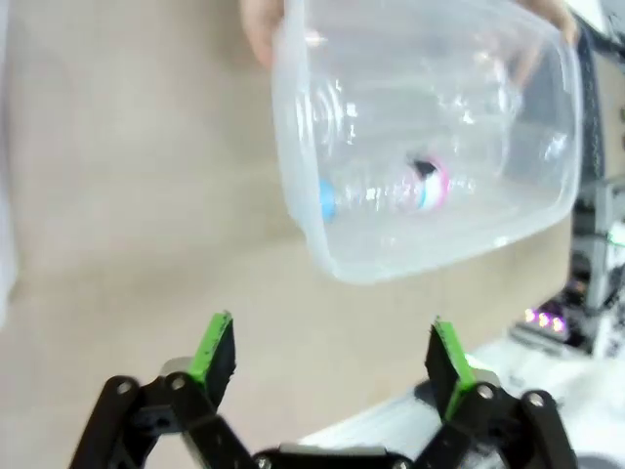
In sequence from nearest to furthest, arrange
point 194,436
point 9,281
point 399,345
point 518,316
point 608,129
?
point 194,436
point 9,281
point 399,345
point 518,316
point 608,129

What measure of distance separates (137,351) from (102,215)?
0.141 meters

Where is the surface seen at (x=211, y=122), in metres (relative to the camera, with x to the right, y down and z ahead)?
(-0.098, -0.114, 0.323)

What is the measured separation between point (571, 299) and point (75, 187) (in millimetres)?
1995

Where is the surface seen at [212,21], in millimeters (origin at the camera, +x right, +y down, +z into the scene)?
(-102, -222, 303)

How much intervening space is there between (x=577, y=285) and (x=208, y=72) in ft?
6.296

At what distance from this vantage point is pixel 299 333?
0.400 meters

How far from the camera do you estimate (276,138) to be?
35.3cm

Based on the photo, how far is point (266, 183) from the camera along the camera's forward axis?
35.7 cm

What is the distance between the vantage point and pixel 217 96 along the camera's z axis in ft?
1.052

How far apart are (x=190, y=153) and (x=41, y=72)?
180mm

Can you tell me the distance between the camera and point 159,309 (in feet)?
1.069

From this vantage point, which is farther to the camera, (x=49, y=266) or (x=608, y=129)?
(x=608, y=129)

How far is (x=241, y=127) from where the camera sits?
13.25 inches

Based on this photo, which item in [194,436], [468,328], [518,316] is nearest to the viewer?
[194,436]

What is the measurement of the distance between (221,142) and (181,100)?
2.29 inches

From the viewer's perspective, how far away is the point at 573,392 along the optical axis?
52.7cm

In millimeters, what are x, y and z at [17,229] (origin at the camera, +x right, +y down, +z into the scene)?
(-279, -10, 251)

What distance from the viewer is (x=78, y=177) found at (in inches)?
10.79

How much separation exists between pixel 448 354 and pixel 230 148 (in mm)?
285

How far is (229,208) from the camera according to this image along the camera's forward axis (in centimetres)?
34.4

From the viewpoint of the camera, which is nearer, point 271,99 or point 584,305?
point 271,99

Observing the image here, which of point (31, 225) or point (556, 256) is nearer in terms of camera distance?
point (31, 225)
